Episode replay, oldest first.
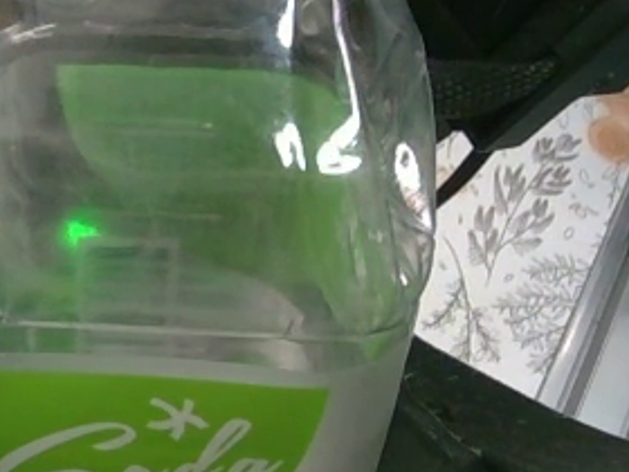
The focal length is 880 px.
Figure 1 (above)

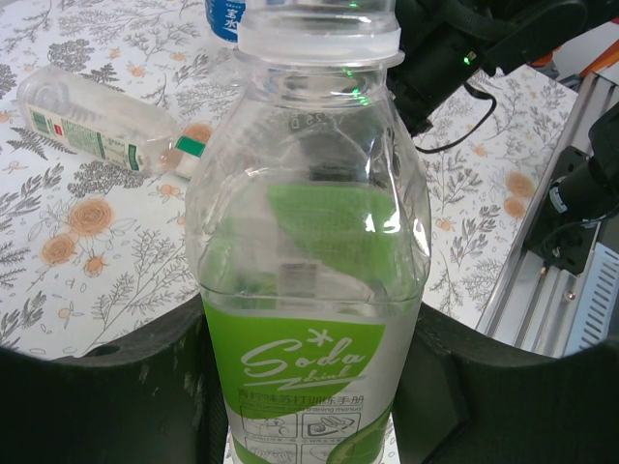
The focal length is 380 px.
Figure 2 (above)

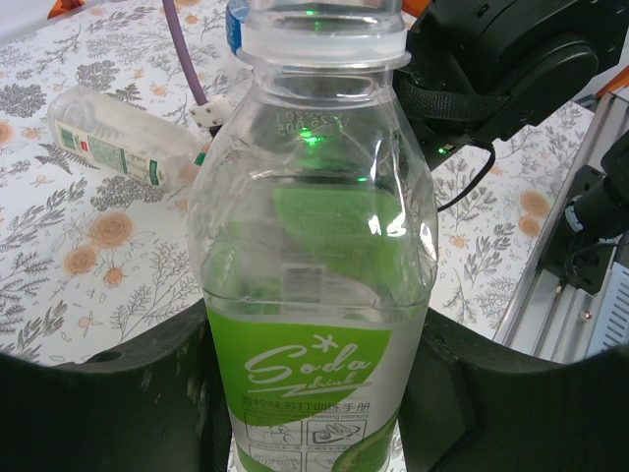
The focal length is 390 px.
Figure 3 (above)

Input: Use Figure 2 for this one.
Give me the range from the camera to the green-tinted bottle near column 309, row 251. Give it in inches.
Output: 3.2 in
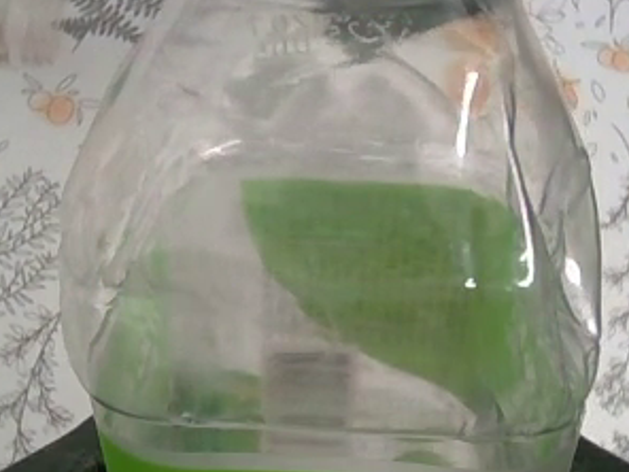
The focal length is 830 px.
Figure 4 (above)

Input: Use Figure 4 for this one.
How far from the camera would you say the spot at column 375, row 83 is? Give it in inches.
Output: 3.1 in
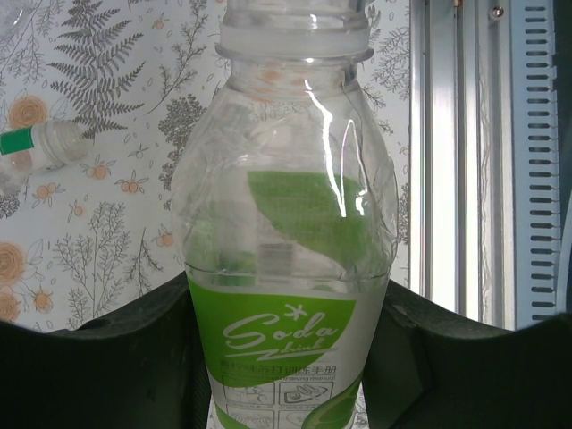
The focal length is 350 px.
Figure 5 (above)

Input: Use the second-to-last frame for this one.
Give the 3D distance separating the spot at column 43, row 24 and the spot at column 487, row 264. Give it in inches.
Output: 12.4 in
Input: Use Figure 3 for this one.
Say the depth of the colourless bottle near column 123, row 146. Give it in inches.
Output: 14.9 in
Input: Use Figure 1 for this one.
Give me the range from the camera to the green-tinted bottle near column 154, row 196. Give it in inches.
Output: 3.1 in
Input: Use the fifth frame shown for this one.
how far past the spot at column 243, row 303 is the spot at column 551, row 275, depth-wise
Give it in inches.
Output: 8.4 in
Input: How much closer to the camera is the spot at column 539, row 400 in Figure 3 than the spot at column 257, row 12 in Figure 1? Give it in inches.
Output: 1.2 in
